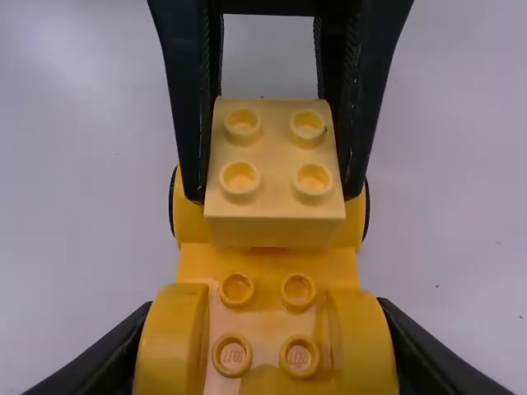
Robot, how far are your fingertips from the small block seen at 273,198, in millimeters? 41
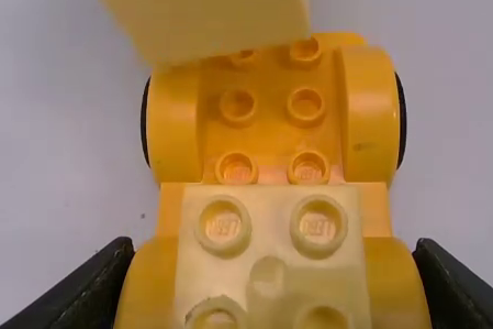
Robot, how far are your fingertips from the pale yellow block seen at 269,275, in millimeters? 26
